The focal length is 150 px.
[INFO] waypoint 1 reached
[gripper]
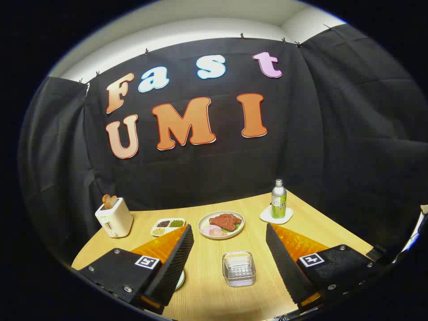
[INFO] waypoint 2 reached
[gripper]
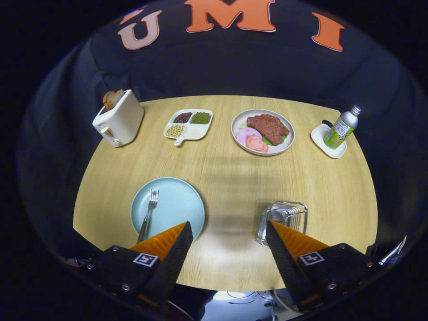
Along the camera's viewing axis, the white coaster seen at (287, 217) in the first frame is 505 mm out.
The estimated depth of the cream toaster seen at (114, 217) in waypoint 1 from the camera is 492 mm.
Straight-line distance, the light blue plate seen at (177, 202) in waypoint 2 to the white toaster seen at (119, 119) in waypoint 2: 370 mm.
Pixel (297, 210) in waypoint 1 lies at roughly 545 mm from the camera.
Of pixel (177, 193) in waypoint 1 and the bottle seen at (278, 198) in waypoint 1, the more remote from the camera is pixel (177, 193) in waypoint 1.
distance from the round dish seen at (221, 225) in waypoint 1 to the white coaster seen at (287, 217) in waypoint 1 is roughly 278 mm
